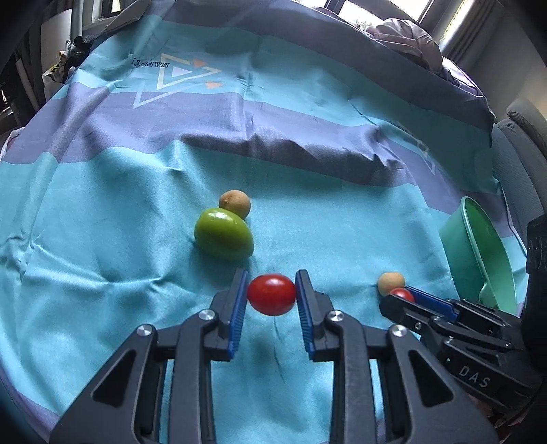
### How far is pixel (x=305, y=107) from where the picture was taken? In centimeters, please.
31.9 centimeters.

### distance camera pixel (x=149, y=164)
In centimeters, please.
13.8 centimeters.

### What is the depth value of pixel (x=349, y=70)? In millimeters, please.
404 millimeters.

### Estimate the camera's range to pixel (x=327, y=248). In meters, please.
0.186 meters.

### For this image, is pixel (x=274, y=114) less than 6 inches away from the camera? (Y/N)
N.

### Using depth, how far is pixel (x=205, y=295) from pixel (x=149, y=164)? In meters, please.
0.108 meters.

